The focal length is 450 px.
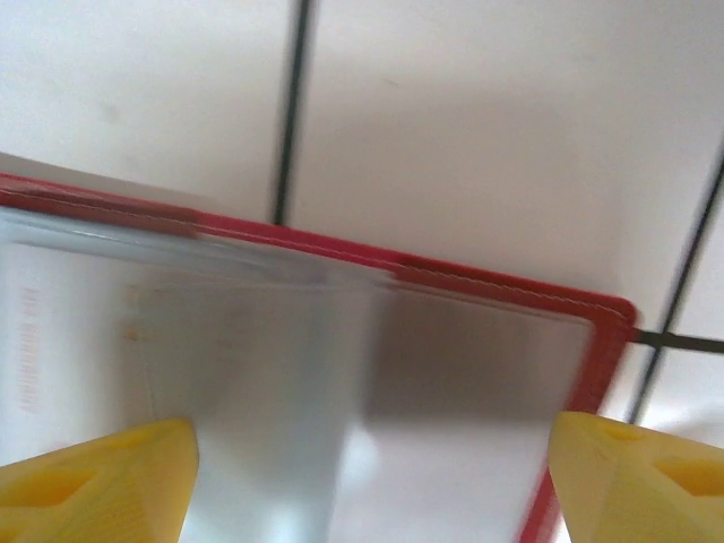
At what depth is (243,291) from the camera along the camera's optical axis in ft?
0.303

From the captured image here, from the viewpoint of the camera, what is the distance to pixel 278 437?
10.3cm

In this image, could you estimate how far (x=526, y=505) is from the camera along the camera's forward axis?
0.117 metres

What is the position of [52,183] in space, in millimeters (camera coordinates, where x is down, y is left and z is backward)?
(-19, 63, -91)

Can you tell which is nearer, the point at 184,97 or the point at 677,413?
the point at 184,97

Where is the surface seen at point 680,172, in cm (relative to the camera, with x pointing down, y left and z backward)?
(-2.4, -7.4, -10.3)

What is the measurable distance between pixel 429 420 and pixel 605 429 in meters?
0.043

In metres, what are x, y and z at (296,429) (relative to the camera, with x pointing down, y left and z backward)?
(0.036, 0.015, -0.104)

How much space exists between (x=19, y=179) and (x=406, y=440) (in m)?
0.104

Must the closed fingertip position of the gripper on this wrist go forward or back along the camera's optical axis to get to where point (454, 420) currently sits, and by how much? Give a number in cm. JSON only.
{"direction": "forward", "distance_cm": 2.1}

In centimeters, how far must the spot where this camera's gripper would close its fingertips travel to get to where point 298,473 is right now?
2.5

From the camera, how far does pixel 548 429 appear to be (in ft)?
0.384

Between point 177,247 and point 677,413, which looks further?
point 677,413

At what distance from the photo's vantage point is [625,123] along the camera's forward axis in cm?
9.8

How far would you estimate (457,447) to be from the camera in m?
0.116

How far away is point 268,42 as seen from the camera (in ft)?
0.288

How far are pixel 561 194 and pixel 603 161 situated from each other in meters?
0.012

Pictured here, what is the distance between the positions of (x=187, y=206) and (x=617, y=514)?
97 millimetres

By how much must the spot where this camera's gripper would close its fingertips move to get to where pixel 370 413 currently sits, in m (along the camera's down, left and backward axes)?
(-0.001, 0.000, -0.016)

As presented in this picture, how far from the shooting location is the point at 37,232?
0.084 metres

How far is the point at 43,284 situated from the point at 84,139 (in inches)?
1.18

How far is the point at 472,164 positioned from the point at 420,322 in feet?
0.124

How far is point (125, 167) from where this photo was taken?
9.1 centimetres

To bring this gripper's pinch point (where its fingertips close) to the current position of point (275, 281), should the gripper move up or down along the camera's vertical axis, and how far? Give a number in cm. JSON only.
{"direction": "up", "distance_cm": 3.3}
